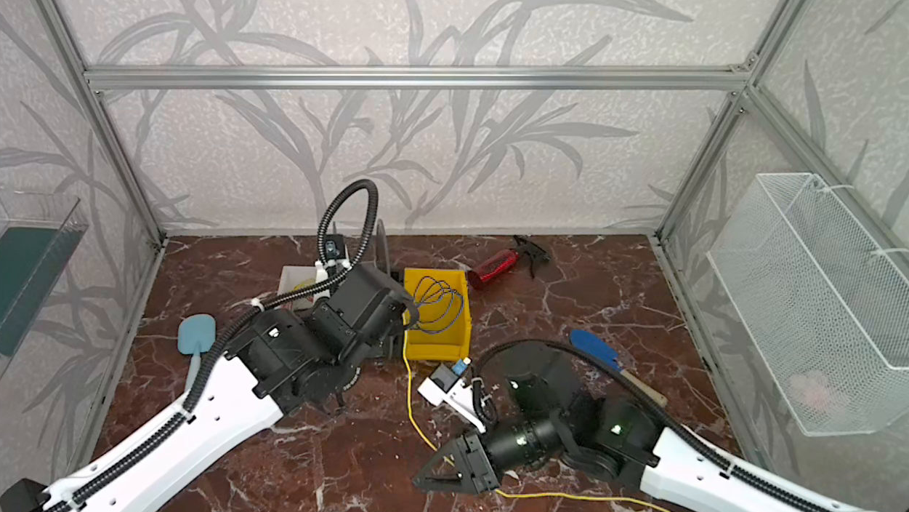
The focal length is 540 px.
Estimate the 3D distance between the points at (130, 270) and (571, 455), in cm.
101.2
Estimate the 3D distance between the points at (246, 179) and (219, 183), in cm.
6.4
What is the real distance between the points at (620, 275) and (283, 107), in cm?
79.1
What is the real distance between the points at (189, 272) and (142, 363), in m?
0.231
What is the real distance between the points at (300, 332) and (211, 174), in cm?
79.3
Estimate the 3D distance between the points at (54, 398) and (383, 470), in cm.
57.6
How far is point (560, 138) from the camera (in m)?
1.098
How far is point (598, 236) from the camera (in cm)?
123.9
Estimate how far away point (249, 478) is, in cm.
88.4
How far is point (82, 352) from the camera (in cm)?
100.3
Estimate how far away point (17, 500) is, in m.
0.407
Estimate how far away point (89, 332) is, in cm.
102.0
